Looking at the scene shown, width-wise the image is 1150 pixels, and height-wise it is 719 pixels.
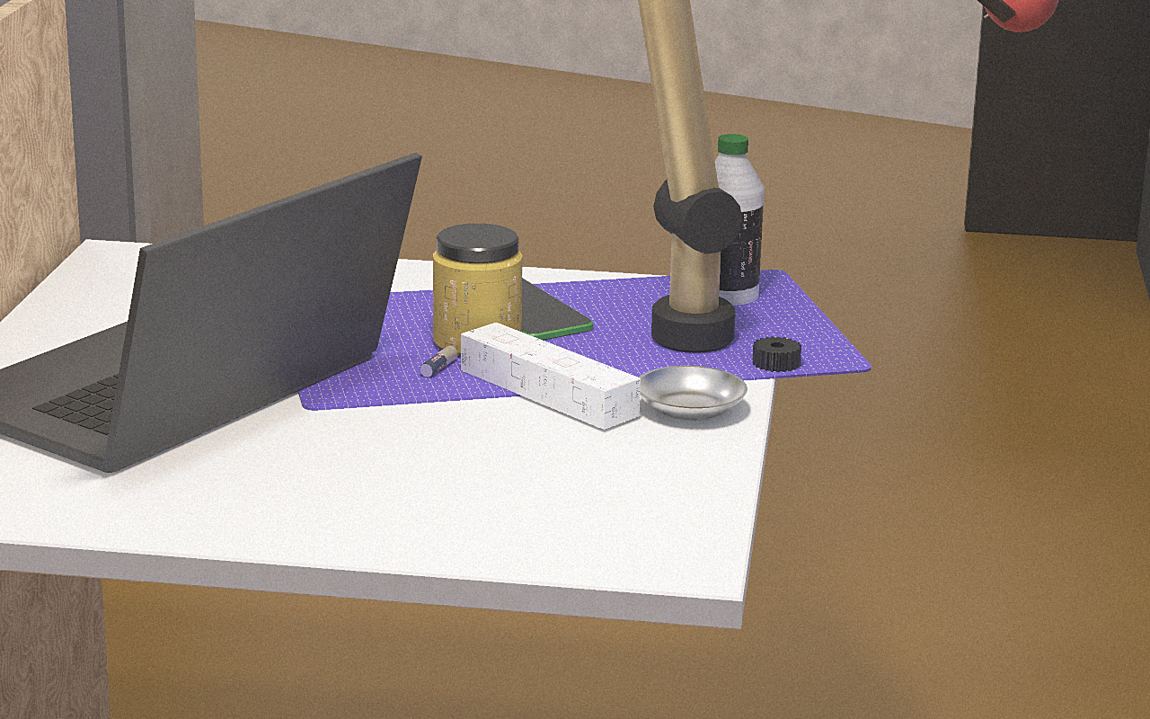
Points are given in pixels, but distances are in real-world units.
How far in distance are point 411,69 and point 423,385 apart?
3816mm

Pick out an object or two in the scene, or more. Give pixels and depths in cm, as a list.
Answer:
- laptop [222,323]: 194.5 cm
- box [551,375]: 205.8 cm

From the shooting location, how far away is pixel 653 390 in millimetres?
2093

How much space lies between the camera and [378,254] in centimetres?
209.1

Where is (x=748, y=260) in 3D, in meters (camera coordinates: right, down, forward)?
(0.173, -0.099, 2.313)

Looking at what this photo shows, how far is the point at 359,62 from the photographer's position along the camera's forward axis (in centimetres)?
590.3

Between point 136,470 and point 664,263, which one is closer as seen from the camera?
point 136,470

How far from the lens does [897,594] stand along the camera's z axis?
3230 mm

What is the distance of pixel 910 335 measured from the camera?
4.168 metres

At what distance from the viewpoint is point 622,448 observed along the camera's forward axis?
1998mm

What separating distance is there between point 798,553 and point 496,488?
148.9 cm

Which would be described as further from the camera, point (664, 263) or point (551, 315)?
point (664, 263)

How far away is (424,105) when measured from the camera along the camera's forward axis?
553.6 centimetres

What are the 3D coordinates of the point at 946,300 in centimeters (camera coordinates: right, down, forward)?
(69.6, -11.0, 434.2)

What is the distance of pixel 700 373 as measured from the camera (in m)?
2.113

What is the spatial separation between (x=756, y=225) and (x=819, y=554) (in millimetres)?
1128

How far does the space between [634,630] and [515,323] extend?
1026 millimetres

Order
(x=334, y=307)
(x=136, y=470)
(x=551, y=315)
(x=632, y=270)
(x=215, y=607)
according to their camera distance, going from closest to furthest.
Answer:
1. (x=136, y=470)
2. (x=334, y=307)
3. (x=551, y=315)
4. (x=215, y=607)
5. (x=632, y=270)
